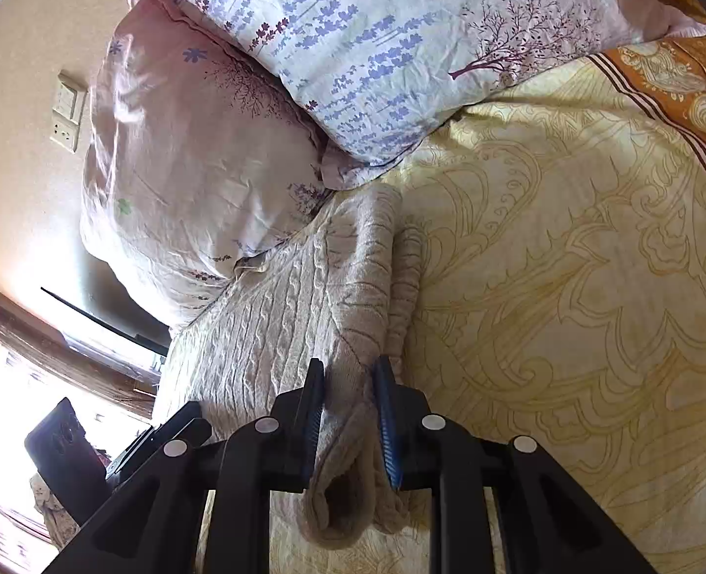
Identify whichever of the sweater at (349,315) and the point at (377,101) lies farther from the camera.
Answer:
Farther: the point at (377,101)
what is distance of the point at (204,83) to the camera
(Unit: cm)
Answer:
Its depth is about 22.3 cm.
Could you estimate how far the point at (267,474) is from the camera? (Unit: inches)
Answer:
Roughly 2.6 in from the viewpoint.
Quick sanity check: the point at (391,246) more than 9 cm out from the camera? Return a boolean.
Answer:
True
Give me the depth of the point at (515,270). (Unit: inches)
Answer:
Estimated at 5.7 in.
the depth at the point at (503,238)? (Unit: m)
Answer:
I'd say 0.160 m.
